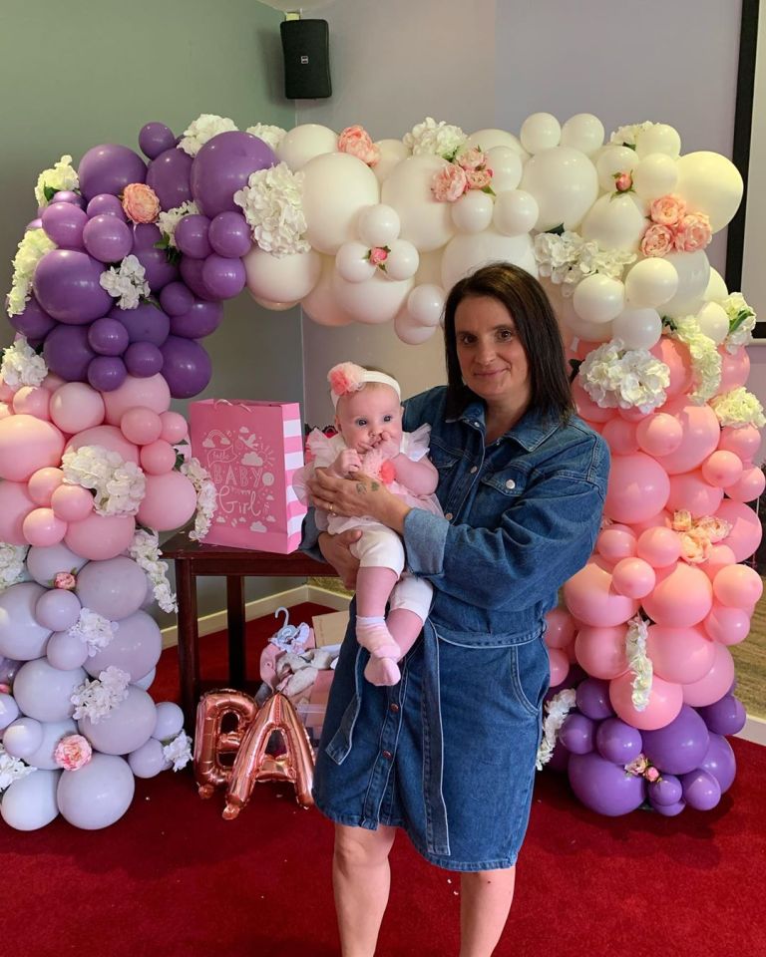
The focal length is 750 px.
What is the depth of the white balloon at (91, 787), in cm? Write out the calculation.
Endpoints: (56, 792), (134, 792)
True span ≈ 22.3 cm
Span in the image = 134 − 56 = 78 px
Distance = focal length × true span / span in the image = 750 × 22.3 / 78 = 214.4 cm
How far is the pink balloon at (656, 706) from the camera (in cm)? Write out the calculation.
Endpoints: (610, 701), (683, 701)
True span ≈ 20.7 cm
Span in the image = 683 − 610 = 73 px
Distance = focal length × true span / span in the image = 750 × 20.7 / 73 = 212.7 cm
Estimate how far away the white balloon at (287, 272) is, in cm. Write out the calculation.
Endpoints: (245, 270), (321, 270)
True span ≈ 20.0 cm
Span in the image = 321 − 245 = 76 px
Distance = focal length × true span / span in the image = 750 × 20.0 / 76 = 197.4 cm
